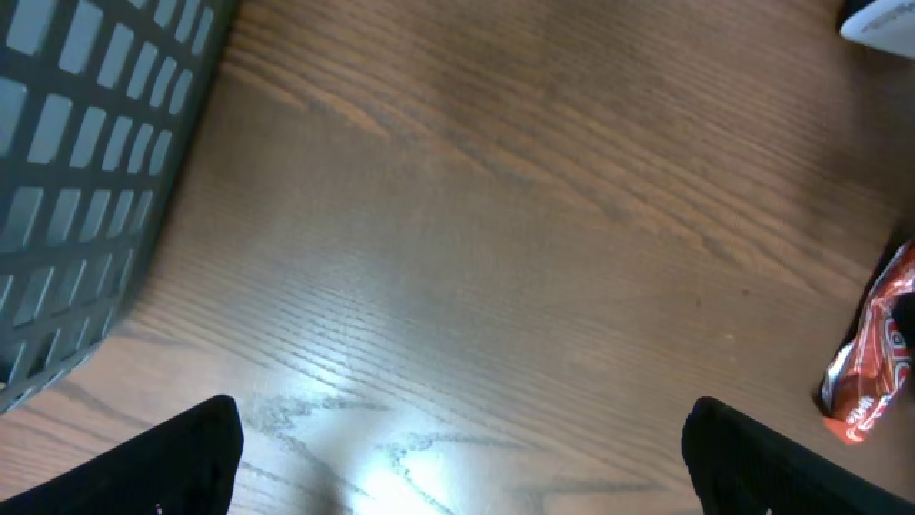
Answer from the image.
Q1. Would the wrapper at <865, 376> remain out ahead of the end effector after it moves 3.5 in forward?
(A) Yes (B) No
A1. A

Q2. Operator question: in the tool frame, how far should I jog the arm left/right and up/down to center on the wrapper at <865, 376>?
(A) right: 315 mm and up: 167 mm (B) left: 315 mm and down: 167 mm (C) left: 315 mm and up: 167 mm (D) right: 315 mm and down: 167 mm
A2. D

